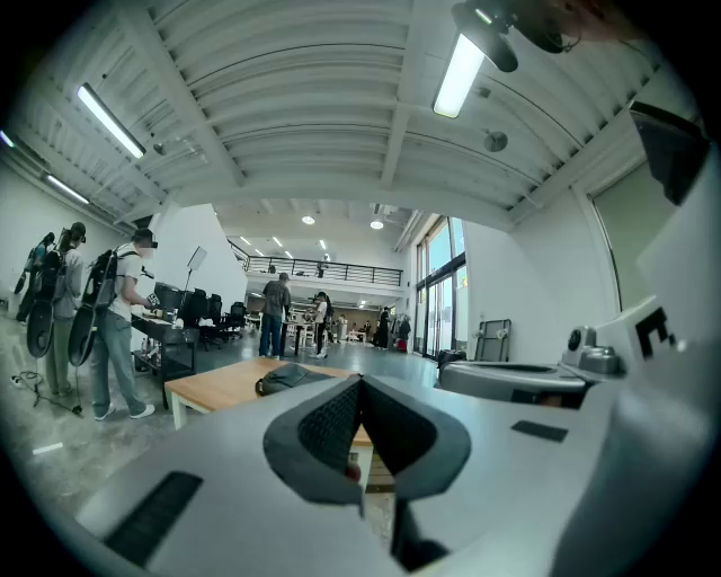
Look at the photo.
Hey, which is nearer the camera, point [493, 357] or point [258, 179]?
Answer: point [258, 179]
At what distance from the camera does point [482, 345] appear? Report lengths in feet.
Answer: 7.6
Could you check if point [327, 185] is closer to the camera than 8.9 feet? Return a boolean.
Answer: True
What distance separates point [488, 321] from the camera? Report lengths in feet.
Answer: 7.6
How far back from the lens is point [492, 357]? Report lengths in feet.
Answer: 6.6
